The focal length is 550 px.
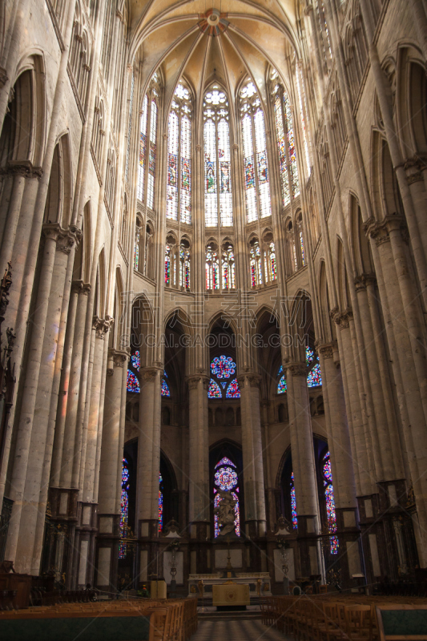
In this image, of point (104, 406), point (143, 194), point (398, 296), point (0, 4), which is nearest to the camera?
point (0, 4)

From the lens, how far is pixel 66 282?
49.4ft

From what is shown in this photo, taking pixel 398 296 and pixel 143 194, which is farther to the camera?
pixel 143 194

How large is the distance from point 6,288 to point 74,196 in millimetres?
7459

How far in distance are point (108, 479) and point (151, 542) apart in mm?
4025

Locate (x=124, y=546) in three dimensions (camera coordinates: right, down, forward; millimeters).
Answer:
(-4460, 11312, 27406)

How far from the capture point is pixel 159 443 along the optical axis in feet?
84.2

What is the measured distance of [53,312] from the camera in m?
14.5

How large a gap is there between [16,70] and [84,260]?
790 centimetres

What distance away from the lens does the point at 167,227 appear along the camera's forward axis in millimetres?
31344

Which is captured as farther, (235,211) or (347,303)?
(235,211)

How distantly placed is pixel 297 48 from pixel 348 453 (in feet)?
69.5

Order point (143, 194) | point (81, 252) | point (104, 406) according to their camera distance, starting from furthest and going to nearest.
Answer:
point (143, 194), point (104, 406), point (81, 252)

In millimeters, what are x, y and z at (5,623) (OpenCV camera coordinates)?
(-1753, 2552, 4598)

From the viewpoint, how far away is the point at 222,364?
117ft

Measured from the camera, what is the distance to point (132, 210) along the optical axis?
27.8 meters

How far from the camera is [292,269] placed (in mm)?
29391

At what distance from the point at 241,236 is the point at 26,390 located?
2123cm

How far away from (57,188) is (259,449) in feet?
55.5

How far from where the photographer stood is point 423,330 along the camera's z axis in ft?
43.5

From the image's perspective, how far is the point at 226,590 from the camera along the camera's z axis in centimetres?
1709

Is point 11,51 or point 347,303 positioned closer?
point 11,51

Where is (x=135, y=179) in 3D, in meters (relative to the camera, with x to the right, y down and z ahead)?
(-4.08, -7.39, 28.70)
